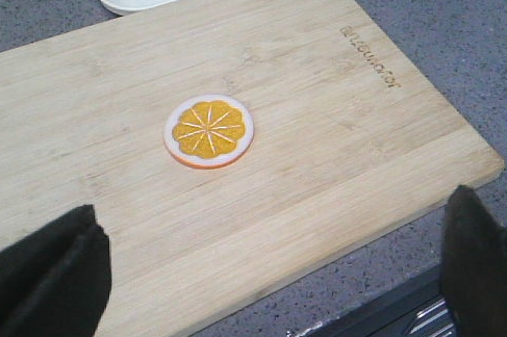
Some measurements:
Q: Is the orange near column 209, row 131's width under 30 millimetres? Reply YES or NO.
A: NO
